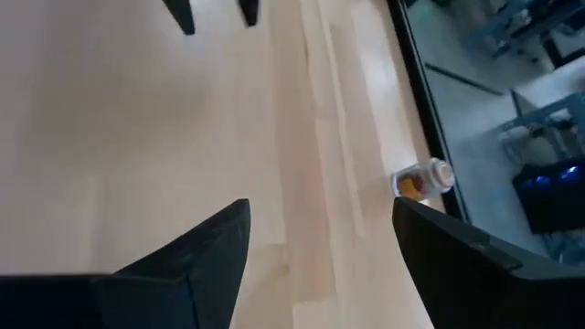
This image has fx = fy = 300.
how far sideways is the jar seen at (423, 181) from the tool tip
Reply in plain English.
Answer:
Lining my fingers up with the jar seen at (423, 181) takes a sideways move of 13.3 cm right.
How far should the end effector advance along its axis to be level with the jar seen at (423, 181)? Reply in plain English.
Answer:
Counting only the direction the gripper points, the jar seen at (423, 181) is ahead of the jaw tips by 20.1 cm.
